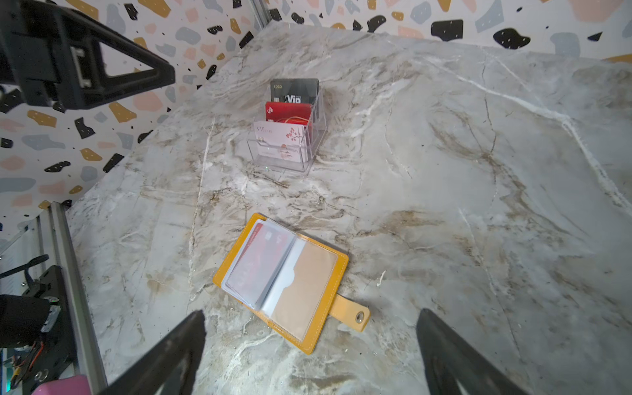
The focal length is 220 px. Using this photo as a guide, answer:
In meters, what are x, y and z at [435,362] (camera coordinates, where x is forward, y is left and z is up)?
(0.082, -0.046, -0.058)

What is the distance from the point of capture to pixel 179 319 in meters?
0.291

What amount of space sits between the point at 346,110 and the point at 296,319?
309mm

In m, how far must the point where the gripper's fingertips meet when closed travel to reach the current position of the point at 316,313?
0.161

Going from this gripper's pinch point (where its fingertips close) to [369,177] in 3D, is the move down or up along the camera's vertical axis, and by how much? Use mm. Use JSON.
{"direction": "up", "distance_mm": 73}

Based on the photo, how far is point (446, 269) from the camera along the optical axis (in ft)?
0.757

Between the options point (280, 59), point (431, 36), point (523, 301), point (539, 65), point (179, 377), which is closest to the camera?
point (179, 377)

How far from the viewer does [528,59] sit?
32.5 cm

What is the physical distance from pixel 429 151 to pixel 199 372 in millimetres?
381

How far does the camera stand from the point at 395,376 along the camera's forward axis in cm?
20.3

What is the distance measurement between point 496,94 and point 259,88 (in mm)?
431

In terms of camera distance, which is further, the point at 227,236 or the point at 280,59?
the point at 280,59

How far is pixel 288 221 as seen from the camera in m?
0.313

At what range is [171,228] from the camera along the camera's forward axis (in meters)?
0.373

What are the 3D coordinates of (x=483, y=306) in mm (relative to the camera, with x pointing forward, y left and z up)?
(208, -161, -98)

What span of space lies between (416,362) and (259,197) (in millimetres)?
271

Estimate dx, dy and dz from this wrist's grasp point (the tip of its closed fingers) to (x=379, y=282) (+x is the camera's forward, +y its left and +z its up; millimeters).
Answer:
(149, -75, -39)

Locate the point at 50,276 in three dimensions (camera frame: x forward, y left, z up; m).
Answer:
(0.388, 0.458, -0.133)

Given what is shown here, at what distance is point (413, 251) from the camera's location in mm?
248

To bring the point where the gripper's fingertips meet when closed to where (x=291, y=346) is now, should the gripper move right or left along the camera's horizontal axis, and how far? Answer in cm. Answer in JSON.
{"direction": "left", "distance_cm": 2.1}

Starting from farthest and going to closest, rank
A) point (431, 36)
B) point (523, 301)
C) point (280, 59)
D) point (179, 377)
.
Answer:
point (280, 59)
point (431, 36)
point (523, 301)
point (179, 377)

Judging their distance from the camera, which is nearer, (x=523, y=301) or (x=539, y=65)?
(x=523, y=301)

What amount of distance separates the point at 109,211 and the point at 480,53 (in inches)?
28.70

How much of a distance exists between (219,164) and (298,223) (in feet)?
0.686

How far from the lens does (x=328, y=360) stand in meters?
0.223

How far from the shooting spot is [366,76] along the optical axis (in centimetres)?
41.1

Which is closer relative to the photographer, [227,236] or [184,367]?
[184,367]
